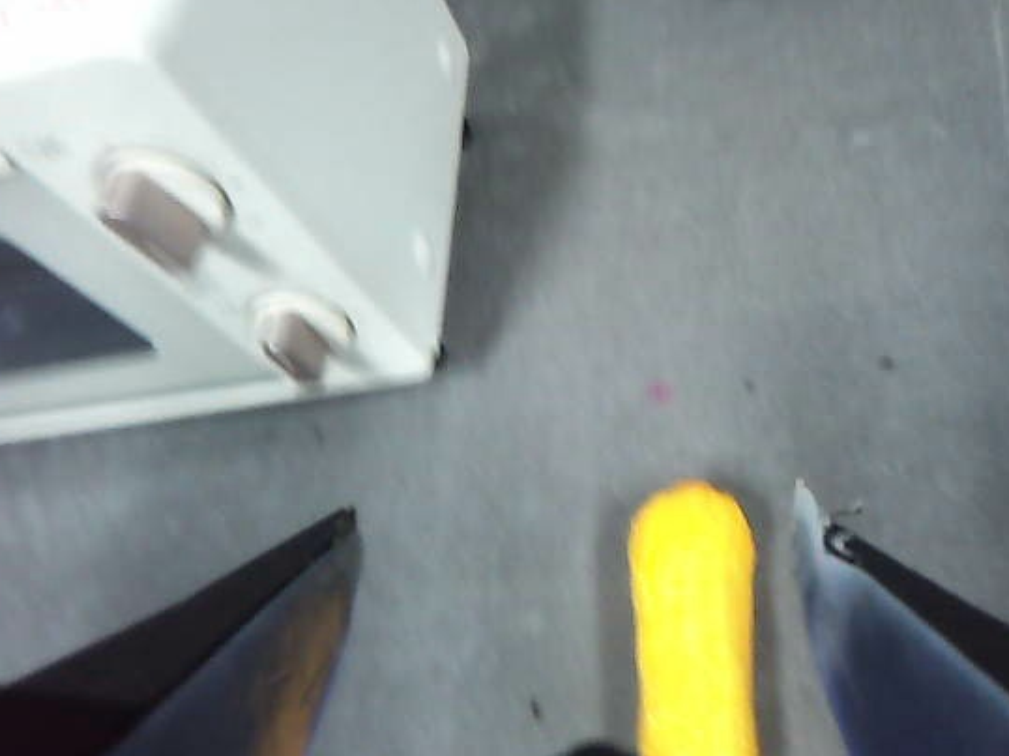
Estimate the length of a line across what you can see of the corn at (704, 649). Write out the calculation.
True size ≈ 4.0 cm
Edges: (635, 651), (755, 648)
Apparent size = √((755 - 635)² + (651 - 648)²) = 120 px
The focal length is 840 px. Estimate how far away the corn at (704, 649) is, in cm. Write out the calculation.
Distance = focal length × true size / apparent size = 840 × 4.0 / 120 = 28.0 cm
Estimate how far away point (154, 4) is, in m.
0.22
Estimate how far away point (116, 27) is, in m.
0.21
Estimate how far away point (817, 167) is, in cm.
38.8
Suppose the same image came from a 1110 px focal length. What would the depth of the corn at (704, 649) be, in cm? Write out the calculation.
Distance = focal length × true size / apparent size = 1110 × 4.0 / 120 = 37.0 cm
